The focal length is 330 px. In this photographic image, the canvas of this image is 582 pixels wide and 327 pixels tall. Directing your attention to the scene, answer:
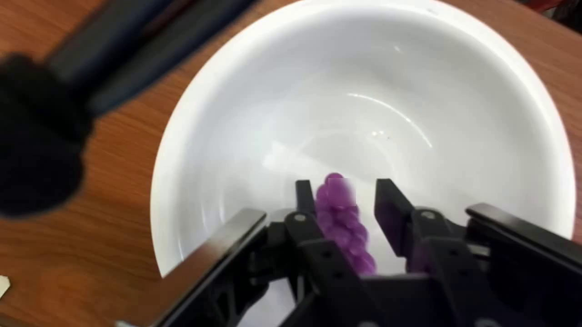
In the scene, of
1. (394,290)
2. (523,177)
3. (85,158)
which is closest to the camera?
(394,290)

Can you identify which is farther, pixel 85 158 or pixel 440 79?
pixel 85 158

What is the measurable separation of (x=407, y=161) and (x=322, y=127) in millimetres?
58

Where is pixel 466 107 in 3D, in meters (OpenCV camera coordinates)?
(0.096, -0.031, 0.183)

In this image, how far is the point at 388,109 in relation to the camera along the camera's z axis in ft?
0.680

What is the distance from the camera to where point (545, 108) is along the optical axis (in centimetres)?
16.3

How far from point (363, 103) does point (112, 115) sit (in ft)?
0.539

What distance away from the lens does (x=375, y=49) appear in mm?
176

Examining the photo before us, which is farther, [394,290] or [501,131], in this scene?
[501,131]

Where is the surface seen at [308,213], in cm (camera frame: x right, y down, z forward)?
(0.6, 1.9, 12.9)

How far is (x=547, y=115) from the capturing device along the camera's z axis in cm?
16.3

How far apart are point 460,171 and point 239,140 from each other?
0.133 m

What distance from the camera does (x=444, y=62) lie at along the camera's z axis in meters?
0.173

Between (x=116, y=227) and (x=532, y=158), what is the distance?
0.253 meters

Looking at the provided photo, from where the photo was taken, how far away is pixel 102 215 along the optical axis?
22.5 cm

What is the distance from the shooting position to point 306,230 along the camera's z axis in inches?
4.52

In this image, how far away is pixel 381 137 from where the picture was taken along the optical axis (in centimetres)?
21.6

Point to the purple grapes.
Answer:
[342, 227]
